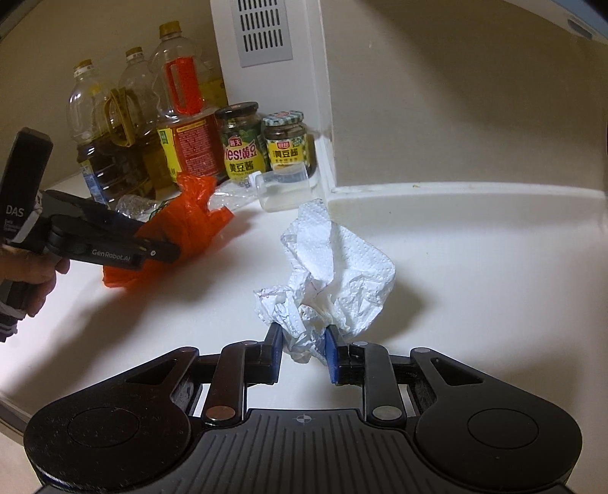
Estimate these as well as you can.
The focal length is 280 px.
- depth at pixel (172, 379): 7 centimetres
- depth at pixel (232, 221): 35 centimetres
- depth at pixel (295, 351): 13 centimetres
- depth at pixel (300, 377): 18 centimetres
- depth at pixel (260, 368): 9 centimetres
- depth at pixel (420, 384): 7 centimetres
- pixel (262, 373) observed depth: 9 centimetres
